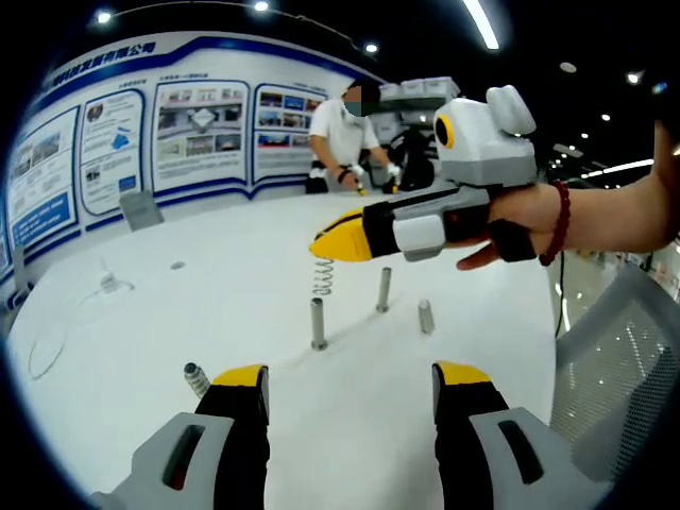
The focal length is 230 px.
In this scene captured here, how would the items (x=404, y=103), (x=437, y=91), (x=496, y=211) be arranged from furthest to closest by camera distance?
(x=404, y=103) > (x=437, y=91) > (x=496, y=211)

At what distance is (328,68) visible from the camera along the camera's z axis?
82.50 inches

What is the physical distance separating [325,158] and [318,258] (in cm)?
105.1

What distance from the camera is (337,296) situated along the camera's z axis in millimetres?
315

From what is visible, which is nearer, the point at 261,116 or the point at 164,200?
the point at 164,200

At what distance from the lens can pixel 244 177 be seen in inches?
79.06

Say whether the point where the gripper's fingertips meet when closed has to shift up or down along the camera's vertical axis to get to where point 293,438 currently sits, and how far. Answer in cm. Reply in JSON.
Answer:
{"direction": "down", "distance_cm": 7.6}

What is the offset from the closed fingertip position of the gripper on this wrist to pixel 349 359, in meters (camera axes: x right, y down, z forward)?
(0.000, 0.040, 0.093)

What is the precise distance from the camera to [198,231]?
0.606 m

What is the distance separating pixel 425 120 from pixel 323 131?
2590mm

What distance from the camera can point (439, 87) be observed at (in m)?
1.655

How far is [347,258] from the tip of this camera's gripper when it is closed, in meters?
0.073

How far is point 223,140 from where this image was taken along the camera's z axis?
1.685 m

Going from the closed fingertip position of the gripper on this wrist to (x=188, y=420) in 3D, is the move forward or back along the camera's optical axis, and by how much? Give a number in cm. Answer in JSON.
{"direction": "back", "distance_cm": 6.4}

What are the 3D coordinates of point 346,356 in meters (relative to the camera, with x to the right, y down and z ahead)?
(0.001, 0.097, 0.213)

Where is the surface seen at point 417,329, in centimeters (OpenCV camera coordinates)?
(8.5, 8.3, 25.2)

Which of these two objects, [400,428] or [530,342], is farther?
[530,342]

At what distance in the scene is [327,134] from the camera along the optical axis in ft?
4.328

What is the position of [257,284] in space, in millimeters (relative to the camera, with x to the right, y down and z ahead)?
(-139, 38, 335)

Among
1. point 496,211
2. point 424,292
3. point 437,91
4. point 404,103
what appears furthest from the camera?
point 404,103

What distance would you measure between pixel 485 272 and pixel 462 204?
13.89 inches

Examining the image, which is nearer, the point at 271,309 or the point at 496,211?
the point at 496,211

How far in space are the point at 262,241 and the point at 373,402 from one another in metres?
0.450

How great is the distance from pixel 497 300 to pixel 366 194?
1.140 meters

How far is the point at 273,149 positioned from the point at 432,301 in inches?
93.24

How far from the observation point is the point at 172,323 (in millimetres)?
225

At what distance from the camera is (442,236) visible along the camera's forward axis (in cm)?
12.7
